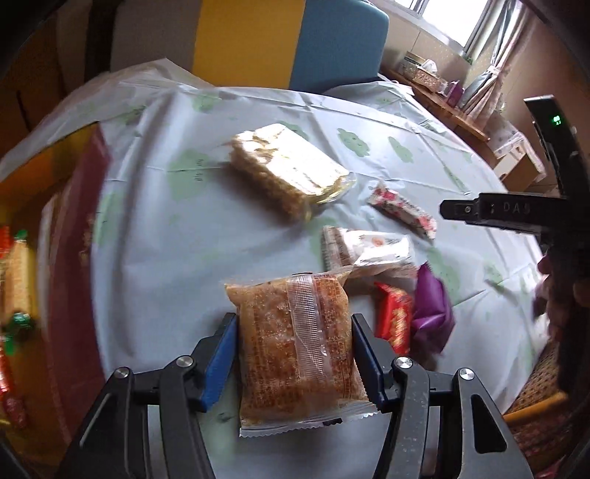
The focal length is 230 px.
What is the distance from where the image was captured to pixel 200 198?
0.168 metres

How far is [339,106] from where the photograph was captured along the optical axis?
33.1cm

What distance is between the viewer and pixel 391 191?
217mm

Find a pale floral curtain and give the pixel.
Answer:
(483, 86)

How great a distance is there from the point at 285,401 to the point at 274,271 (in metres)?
0.086

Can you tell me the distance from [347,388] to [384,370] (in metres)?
0.030

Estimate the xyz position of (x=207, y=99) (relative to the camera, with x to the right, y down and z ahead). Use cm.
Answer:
(-12.3, -22.3, 24.6)

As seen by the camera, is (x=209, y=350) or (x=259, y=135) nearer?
(x=209, y=350)

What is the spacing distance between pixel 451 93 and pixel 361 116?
101.8cm

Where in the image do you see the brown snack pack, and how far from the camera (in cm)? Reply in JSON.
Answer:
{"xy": [295, 346], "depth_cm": 9.6}

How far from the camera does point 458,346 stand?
0.154 m

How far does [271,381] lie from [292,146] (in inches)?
7.69

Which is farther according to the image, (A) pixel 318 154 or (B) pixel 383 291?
(A) pixel 318 154

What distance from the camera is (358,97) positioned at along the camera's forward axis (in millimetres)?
675

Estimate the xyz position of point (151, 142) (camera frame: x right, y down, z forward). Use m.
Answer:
(-0.151, -0.122, 0.182)

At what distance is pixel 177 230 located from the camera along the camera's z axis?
149mm

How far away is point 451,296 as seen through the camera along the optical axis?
18.0 cm

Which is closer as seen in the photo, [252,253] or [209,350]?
[209,350]

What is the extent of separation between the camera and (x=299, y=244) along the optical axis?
0.168m
